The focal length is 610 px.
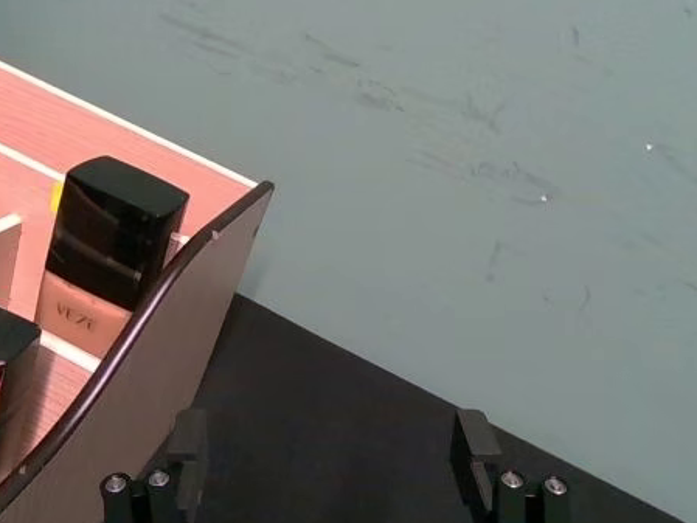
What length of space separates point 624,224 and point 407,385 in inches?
6.81

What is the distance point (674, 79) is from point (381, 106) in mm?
164

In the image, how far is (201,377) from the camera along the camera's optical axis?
1.068 ft

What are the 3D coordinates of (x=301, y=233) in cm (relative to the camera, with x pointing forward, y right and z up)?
(42.9, -3.3, 2.0)

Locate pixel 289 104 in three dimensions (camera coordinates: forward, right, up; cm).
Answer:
(39.7, -3.9, 10.3)

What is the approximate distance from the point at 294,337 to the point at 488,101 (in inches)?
7.84

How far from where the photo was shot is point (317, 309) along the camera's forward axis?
449mm

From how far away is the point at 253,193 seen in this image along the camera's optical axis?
0.852 ft

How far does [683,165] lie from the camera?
1.181 ft

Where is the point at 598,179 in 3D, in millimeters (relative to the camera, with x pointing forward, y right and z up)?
(373, 148, 49)

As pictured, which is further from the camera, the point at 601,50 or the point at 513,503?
the point at 601,50

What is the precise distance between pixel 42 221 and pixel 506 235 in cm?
27.5

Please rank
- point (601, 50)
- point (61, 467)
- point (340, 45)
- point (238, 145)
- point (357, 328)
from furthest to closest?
point (357, 328)
point (238, 145)
point (340, 45)
point (601, 50)
point (61, 467)

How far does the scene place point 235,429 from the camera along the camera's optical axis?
13.06 inches

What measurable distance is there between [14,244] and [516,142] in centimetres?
28.1

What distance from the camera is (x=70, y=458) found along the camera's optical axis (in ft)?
0.57

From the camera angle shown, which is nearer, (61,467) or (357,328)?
(61,467)

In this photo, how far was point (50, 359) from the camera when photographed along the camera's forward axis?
0.611 ft

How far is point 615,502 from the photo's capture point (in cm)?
41.3

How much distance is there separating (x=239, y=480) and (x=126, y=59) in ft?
0.95

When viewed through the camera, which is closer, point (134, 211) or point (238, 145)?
point (134, 211)

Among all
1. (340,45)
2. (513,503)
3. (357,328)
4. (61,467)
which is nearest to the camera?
(513,503)

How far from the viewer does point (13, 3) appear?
1.357 feet
